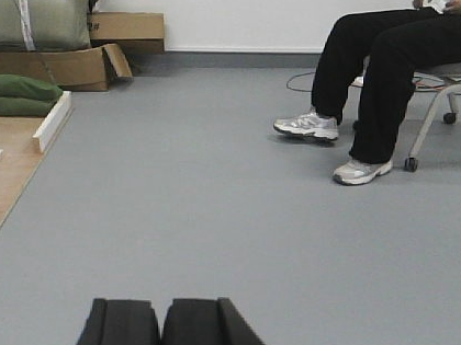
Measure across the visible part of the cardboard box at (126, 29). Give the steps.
Physical size ≈ 24.0 cm
Opposite edges: (126, 12), (126, 53)
Size in the image = 53 - 12 = 41 px
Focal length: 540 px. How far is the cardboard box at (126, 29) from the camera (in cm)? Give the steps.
Distance = focal length * physical size / size in the image = 540 * 24.0 / 41 = 316.1 cm
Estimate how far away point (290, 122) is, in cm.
257.1
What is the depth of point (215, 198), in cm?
207.2
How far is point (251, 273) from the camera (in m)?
1.653
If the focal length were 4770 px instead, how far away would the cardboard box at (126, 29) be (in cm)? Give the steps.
Distance = focal length * physical size / size in the image = 4770 * 24.0 / 41 = 2792.2 cm
